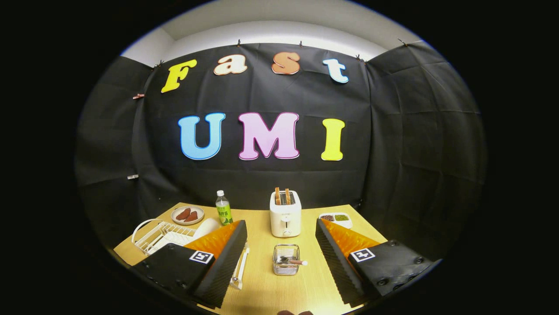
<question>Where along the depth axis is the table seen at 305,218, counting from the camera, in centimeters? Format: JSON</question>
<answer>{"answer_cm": 68}</answer>
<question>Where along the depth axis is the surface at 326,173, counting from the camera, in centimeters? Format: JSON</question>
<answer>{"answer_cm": 86}</answer>
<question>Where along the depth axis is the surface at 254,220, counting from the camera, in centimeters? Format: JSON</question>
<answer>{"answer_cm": 66}</answer>
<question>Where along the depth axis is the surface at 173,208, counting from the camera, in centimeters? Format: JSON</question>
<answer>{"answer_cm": 66}</answer>
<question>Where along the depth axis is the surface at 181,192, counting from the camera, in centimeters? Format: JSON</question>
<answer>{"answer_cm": 77}</answer>
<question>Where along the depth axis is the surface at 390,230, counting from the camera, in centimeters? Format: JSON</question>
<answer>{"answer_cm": 67}</answer>
